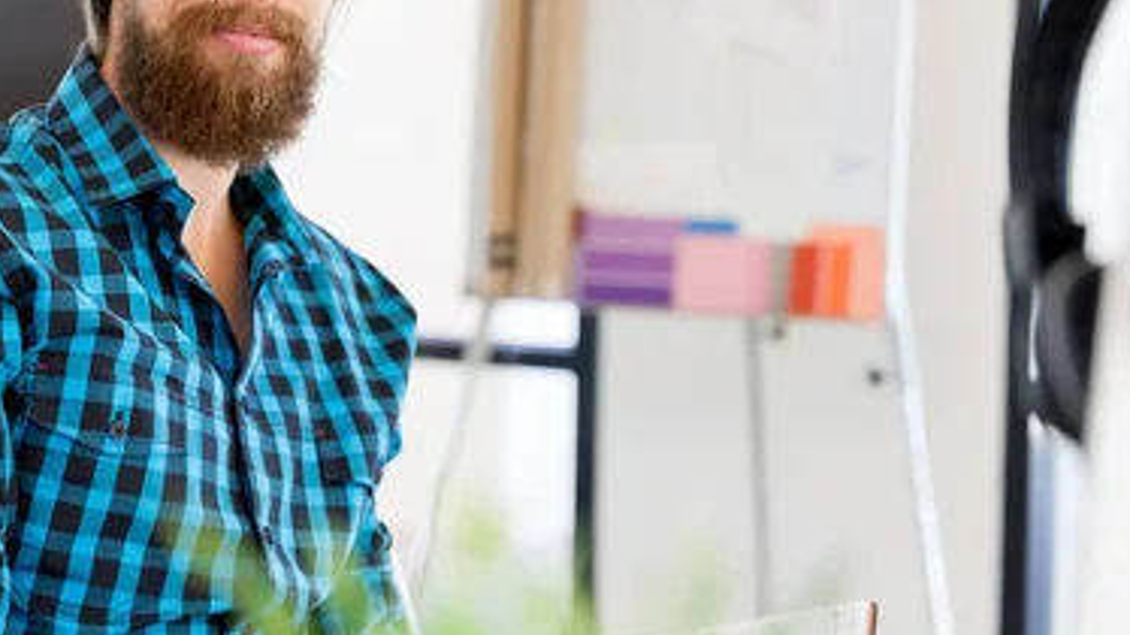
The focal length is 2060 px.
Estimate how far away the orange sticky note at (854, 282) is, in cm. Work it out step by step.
Endpoints: (847, 225), (847, 319)
Real size ≈ 11.1 cm
Apparent size = 319 - 225 = 94 px
Distance from the camera = focal length * real size / apparent size = 2060 * 11.1 / 94 = 243.3 cm
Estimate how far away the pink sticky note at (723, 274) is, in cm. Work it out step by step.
Endpoints: (672, 274), (773, 274)
Real size ≈ 12.2 cm
Apparent size = 773 - 672 = 101 px
Distance from the camera = focal length * real size / apparent size = 2060 * 12.2 / 101 = 248.8 cm
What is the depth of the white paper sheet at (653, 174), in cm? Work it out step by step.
Endpoints: (575, 190), (726, 191)
Real size ≈ 18.3 cm
Apparent size = sqrt((726 - 575)^2 + (191 - 190)^2) = 151 px
Distance from the camera = focal length * real size / apparent size = 2060 * 18.3 / 151 = 249.7 cm
